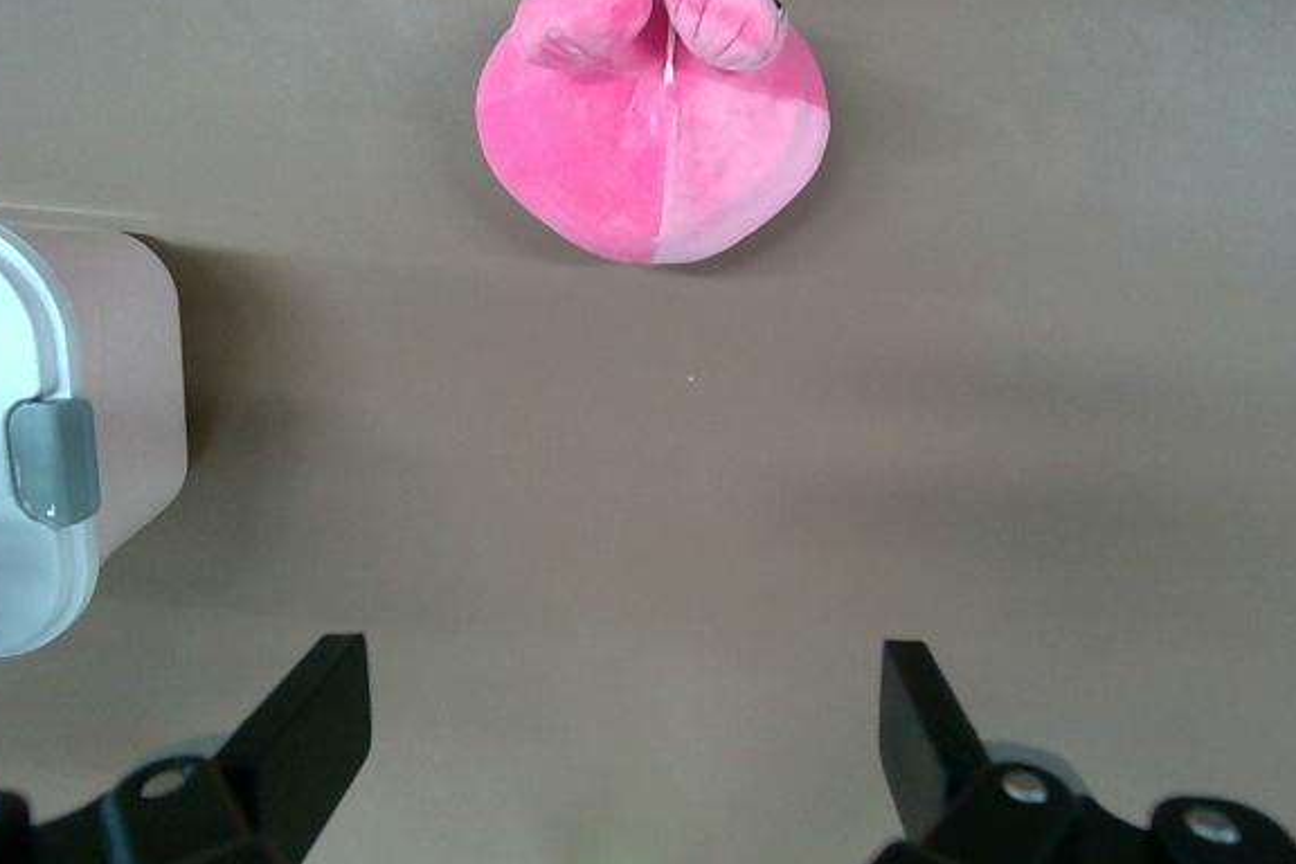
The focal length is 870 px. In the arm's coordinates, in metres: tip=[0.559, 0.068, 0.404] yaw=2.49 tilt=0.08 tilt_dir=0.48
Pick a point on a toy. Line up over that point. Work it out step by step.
Toy: at (653, 118)
Spot straight below the gripper: (691, 317)
Gap right in the picture ≈ -0.012 m
Gap up in the picture ≈ 0.115 m
Picture right, in the arm's axes = (cos(yaw), sin(yaw)) = (cos(2.49), sin(2.49)) = (-0.795, 0.606)
Picture up, in the arm's axes = (-sin(yaw), cos(yaw)) = (-0.606, -0.795)
Move = gap right * picture right + gap up * picture up = -0.012 * (-0.795, 0.606) + 0.115 * (-0.606, -0.795) = (-0.060, -0.099) m
New position = tip + move = (0.559, 0.068) + (-0.060, -0.099) = (0.499, -0.031) m
Distance to move = sqrt((-0.060)^2 + (-0.099)^2) = 0.116 m
Lined up before the move (within 0.02 m)? 0.116 >= 0.02, so no
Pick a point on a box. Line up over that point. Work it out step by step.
Box: at (57, 455)
Spot straight below the gripper: (691, 317)
Gap right in the picture ≈ -0.295 m
Gap up in the picture ≈ -0.035 m
Picture right, in the arm's axes = (cos(yaw), sin(yaw)) = (cos(2.49), sin(2.49)) = (-0.795, 0.606)
Picture up, in the arm's axes = (-sin(yaw), cos(yaw)) = (-0.606, -0.795)
Move = gap right * picture right + gap up * picture up = -0.295 * (-0.795, 0.606) + (-0.035) * (-0.606, -0.795) = (0.256, -0.151) m
New position = tip + move = (0.559, 0.068) + (0.256, -0.151) = (0.815, -0.083) m
Distance to move = sqrt(0.256^2 + (-0.151)^2) = 0.297 m
Lined up before the move (within 0.02 m)? 0.297 >= 0.02, so no
